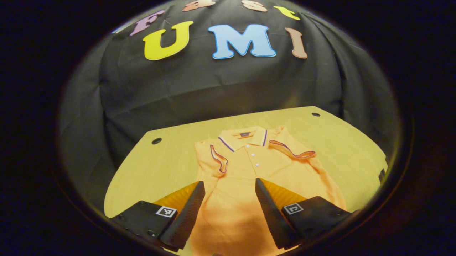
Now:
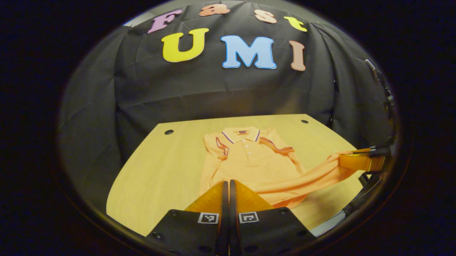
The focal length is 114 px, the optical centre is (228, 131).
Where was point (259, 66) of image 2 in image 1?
[256, 54]
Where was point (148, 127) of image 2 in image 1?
[137, 136]
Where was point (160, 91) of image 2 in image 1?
[146, 94]
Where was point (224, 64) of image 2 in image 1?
[215, 55]
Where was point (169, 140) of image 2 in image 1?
[156, 151]
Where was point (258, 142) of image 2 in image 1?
[266, 147]
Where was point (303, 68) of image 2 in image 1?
[305, 55]
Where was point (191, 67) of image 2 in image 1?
[177, 63]
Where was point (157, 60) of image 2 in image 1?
[139, 61]
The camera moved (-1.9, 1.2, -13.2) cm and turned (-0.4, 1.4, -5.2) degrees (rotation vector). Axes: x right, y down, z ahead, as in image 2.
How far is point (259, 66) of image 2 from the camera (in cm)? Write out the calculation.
Match in image 1: (256, 54)
Lens distortion: too large to triangulate
Depth ~ 62.3 cm
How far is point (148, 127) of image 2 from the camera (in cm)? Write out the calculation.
Match in image 1: (137, 136)
Lens distortion: too large to triangulate
Depth ~ 78.5 cm
